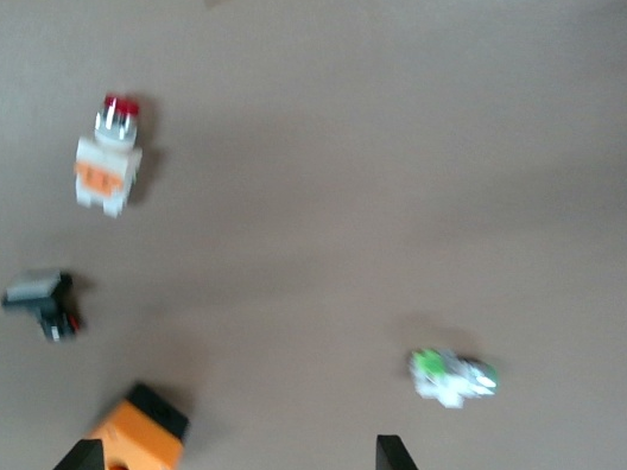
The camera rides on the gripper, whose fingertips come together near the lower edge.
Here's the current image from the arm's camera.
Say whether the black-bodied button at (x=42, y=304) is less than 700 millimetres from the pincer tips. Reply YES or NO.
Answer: YES
